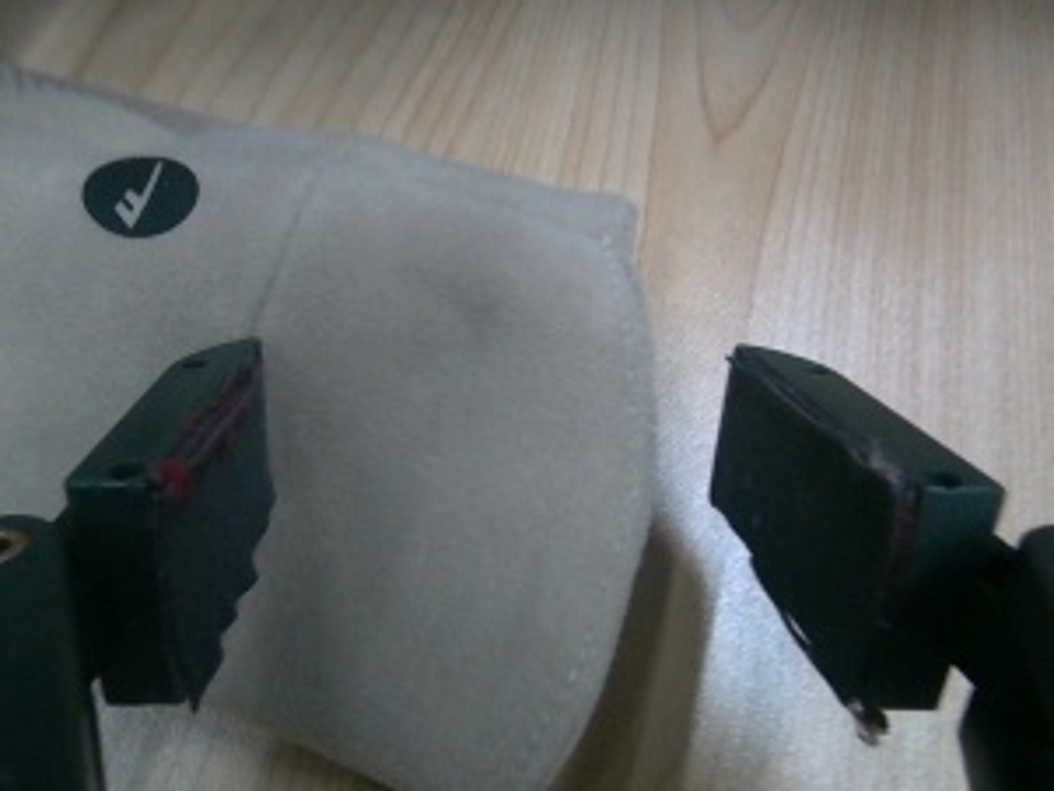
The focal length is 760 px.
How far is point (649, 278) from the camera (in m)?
0.132
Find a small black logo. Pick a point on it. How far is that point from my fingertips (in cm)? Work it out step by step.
Where the fingertips would meet: at (488, 422), depth ≈ 11.4 cm
Small black logo: at (138, 187), depth ≈ 10.4 cm
Ahead = object depth - fingertip depth = 10.4 - 11.4 = -1.0 cm
Right of the fingertips ≈ -4.9 cm
Down from the fingertips ≈ -3.3 cm
Distance = √(ahead² + right² + down²) = √((-1.0)² + (-4.9)² + (-3.3)²) = 6.0 cm
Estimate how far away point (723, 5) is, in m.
0.160
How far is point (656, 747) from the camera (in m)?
0.101
